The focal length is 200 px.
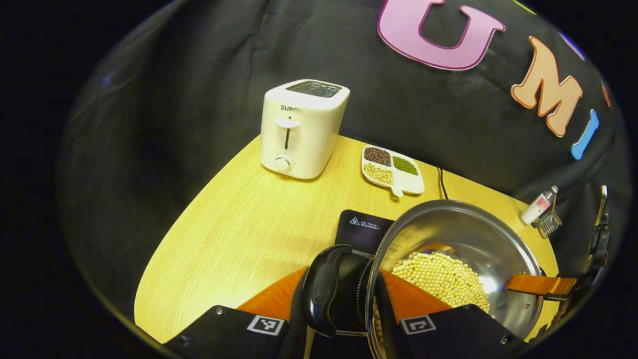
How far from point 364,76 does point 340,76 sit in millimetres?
58

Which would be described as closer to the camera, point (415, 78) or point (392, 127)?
point (415, 78)

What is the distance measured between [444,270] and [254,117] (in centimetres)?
59.3

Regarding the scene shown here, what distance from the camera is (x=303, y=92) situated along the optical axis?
11.67 inches

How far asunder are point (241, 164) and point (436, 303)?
0.369m

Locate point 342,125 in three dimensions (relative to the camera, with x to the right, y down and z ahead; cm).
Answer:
(5.9, -16.2, 49.1)

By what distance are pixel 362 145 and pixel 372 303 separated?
17.07 inches

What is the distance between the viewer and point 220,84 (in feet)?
1.296

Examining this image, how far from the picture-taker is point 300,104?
252 millimetres

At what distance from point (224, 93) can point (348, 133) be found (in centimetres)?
36.6

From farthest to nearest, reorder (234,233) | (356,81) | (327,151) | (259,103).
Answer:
(259,103)
(356,81)
(327,151)
(234,233)

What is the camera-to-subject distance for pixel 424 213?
17.5cm

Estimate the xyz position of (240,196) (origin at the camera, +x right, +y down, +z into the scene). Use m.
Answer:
(-0.126, 0.030, 0.288)

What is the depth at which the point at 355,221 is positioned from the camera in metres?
0.232

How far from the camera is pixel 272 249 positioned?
22.7cm

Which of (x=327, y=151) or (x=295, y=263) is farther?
(x=327, y=151)

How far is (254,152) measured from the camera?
0.387m

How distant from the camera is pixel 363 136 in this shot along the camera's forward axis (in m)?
0.494

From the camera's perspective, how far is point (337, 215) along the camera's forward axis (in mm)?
292

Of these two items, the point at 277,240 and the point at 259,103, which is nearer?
the point at 277,240

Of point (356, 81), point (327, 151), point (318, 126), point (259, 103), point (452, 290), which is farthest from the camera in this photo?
point (259, 103)

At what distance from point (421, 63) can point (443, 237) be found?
0.421 m

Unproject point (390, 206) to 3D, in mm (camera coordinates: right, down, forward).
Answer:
(128, 55, 325)
